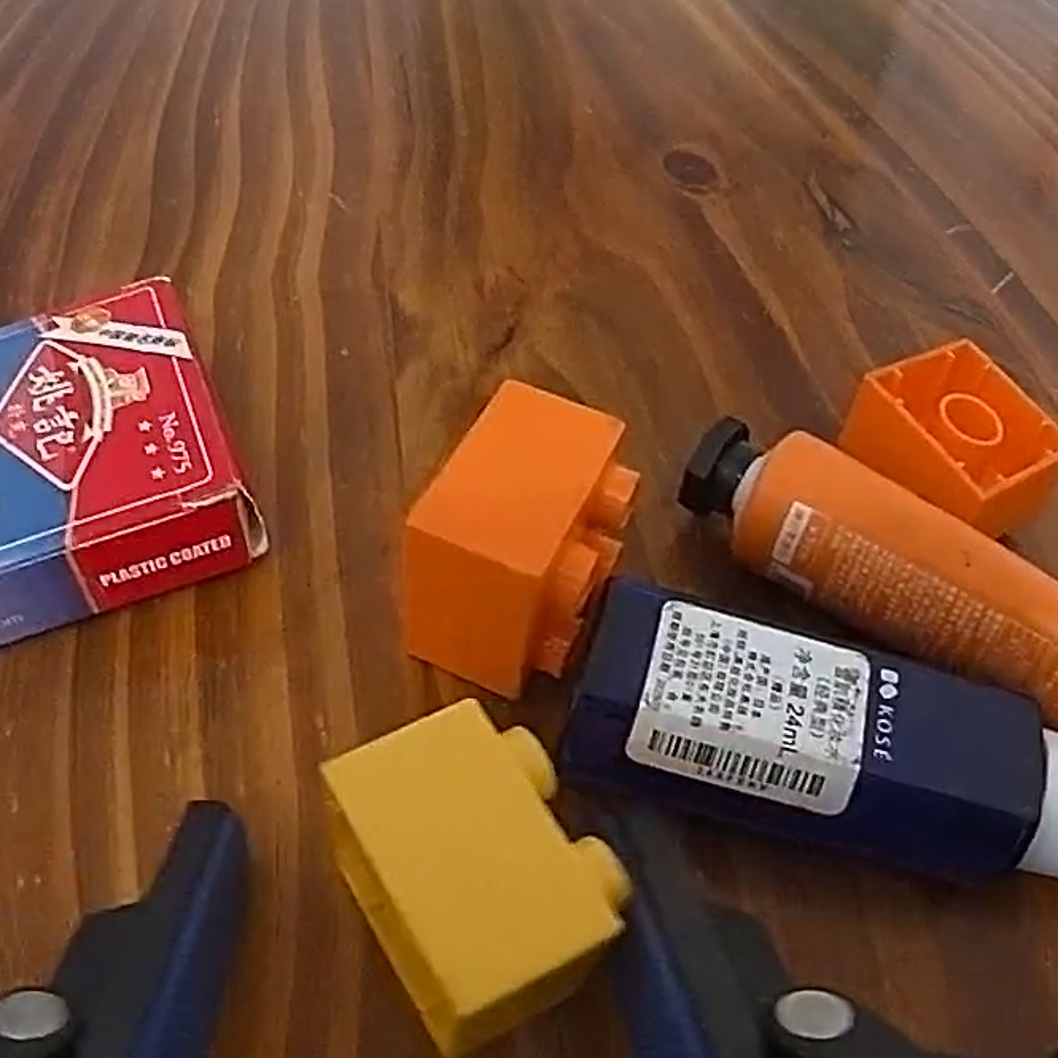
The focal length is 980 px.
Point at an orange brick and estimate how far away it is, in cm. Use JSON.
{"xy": [509, 544], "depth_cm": 12.2}
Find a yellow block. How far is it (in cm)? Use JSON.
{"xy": [474, 890], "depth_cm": 9.8}
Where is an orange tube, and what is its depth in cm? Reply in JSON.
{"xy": [820, 524], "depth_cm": 13.6}
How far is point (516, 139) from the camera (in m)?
0.245
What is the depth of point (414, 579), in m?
0.133
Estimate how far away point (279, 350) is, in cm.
19.2
